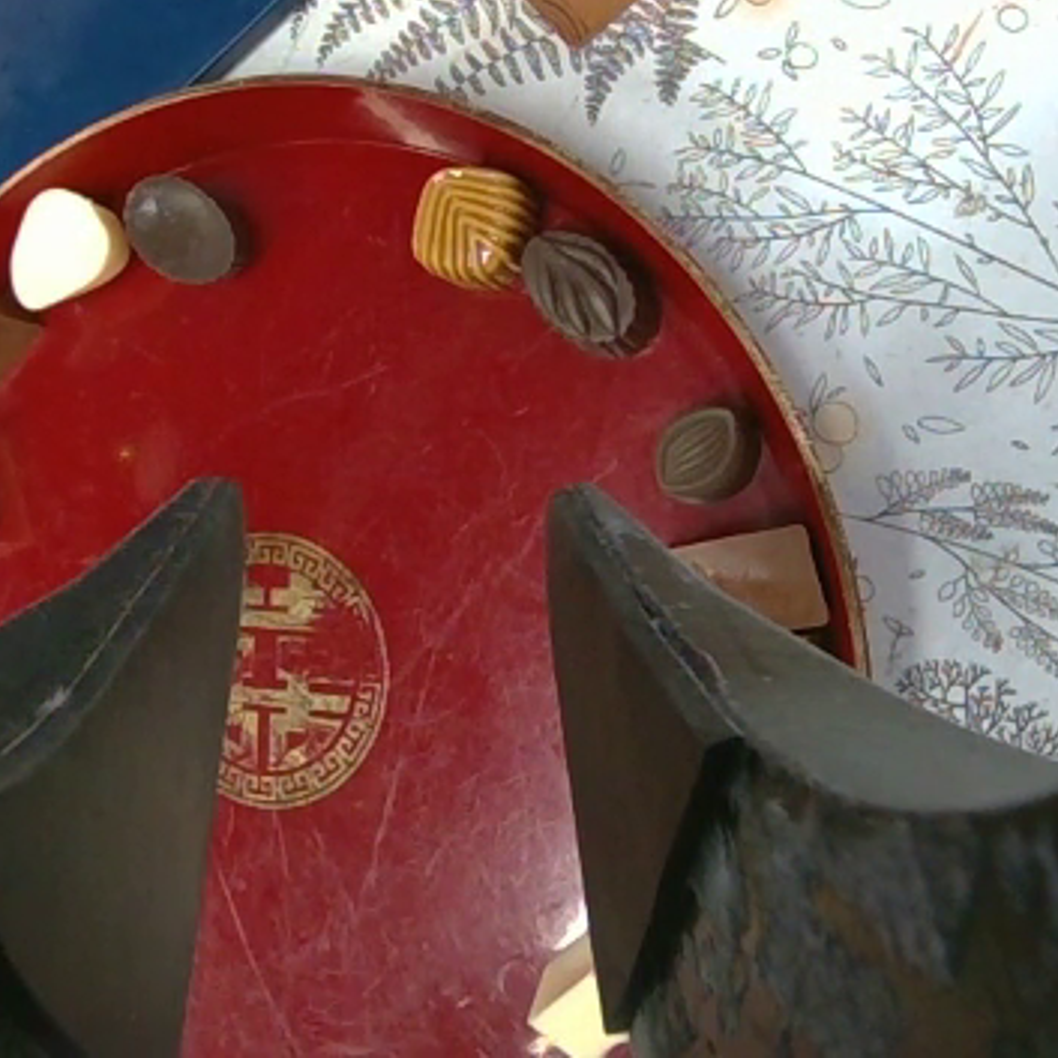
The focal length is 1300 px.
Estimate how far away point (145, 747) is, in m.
0.094
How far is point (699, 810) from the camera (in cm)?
7.3
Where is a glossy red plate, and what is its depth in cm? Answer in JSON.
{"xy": [337, 382], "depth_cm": 33.7}
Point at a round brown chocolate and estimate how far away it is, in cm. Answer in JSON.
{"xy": [178, 226], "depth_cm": 34.3}
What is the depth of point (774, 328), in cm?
29.6
